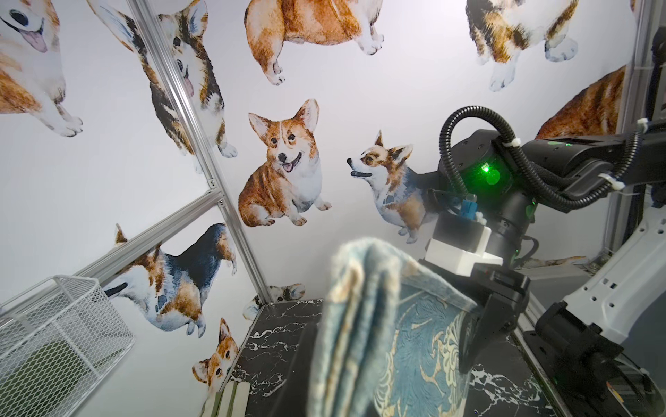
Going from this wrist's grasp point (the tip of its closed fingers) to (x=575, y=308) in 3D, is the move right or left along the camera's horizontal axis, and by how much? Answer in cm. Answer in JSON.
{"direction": "right", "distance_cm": 40.8}

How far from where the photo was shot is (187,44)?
0.630 meters

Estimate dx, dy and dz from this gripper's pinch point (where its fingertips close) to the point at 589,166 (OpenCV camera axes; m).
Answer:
(0.263, -0.085, 0.136)

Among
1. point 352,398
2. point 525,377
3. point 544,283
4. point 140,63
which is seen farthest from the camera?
point 544,283

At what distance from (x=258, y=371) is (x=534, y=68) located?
964 mm

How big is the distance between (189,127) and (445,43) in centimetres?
70.6

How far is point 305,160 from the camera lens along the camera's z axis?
0.693 m

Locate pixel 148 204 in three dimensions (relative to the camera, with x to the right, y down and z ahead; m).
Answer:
(-0.415, 0.002, 0.545)

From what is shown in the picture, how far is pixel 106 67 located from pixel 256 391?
0.781 metres

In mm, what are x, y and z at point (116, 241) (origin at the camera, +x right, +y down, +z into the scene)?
(-421, 72, 468)

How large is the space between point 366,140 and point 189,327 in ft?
2.113

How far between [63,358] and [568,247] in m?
1.064

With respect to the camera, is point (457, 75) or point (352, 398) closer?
point (352, 398)

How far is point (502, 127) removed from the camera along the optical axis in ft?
0.717

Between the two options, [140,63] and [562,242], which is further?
[562,242]

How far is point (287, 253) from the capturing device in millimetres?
819

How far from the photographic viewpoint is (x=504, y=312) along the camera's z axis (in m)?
0.186

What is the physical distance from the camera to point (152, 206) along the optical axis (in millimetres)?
553

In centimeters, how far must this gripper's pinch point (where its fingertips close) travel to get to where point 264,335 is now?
74.2

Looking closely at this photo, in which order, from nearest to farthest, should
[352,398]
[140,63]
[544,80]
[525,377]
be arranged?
1. [352,398]
2. [525,377]
3. [544,80]
4. [140,63]

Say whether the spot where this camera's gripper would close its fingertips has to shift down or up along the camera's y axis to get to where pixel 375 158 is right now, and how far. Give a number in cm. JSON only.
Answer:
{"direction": "up", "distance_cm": 16.9}

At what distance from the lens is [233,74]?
64.0 cm

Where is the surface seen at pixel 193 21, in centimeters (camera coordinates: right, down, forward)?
(-34.7, -44.5, 60.7)

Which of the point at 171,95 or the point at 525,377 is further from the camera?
the point at 171,95

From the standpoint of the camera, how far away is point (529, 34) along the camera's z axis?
1.647ft

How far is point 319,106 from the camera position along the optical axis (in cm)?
63.2

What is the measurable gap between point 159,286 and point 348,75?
65.4 centimetres
